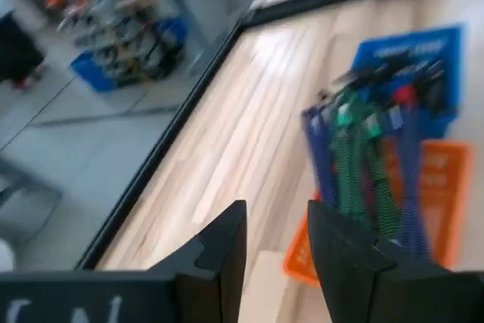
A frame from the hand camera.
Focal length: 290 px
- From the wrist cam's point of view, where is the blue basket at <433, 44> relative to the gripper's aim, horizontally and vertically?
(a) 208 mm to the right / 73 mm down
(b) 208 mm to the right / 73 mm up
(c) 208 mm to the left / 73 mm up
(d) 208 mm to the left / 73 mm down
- b
